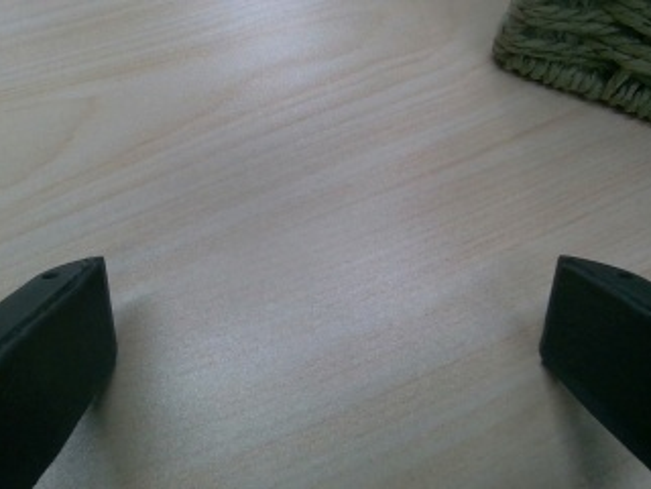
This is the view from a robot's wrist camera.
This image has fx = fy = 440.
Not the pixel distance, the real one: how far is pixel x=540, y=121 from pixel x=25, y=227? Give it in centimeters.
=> 15.0cm
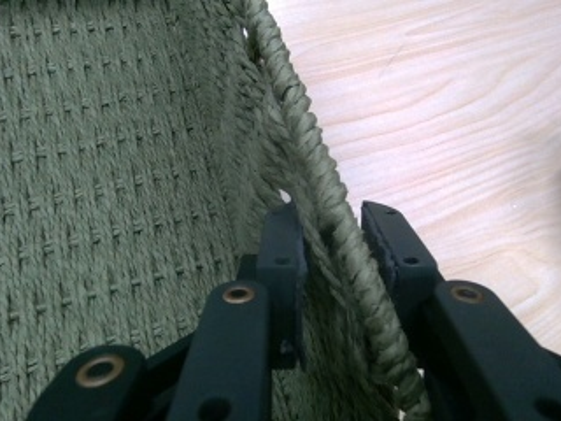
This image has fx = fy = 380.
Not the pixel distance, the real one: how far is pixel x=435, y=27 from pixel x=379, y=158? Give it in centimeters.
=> 13.4cm
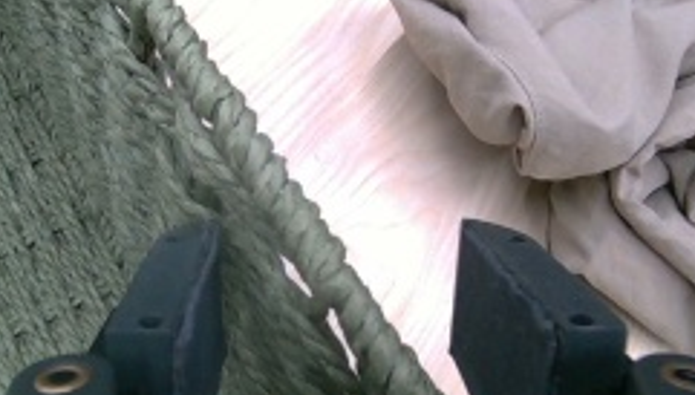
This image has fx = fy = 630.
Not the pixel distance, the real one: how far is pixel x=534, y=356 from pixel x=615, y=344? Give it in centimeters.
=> 0.9cm
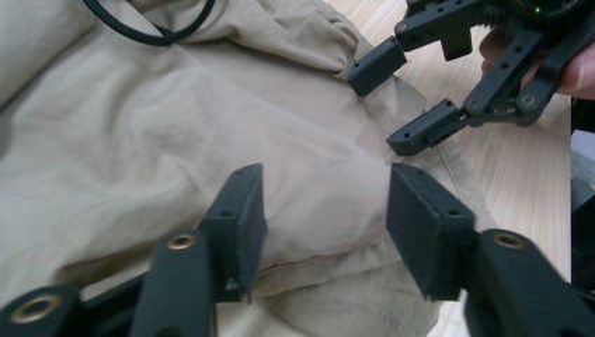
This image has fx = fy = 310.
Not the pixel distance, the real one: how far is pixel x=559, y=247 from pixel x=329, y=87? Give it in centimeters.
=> 18.4cm
